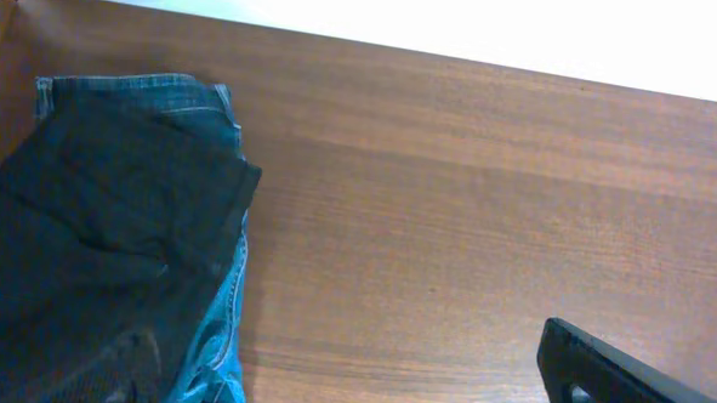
Operator: Depth-wise, which is further back, the surface at (237, 330) or the surface at (261, 24)?
Robot: the surface at (261, 24)
Operator: Along the viewing direction, how far away is the surface at (388, 196), in centimeters?
Robot: 48.1cm
Operator: Determine the distance from the surface at (388, 196) to the surface at (237, 330). Give it in centimeters.
Robot: 23.0cm
Operator: Estimate depth: the surface at (249, 57). Give it in centimeters.
Robot: 50.5cm
Operator: Could you estimate how far the surface at (91, 55) is from the camera, in centimeters?
Robot: 48.5cm
Operator: At what distance from the camera does the surface at (277, 270) appear, in centimeters?
Robot: 45.0cm
Operator: Estimate how far from the lens the surface at (365, 186) is. Give it in centimeters.
Robot: 48.1cm
Operator: What's the distance between the surface at (91, 55) and the surface at (277, 270), in centimeters?
Robot: 35.9cm
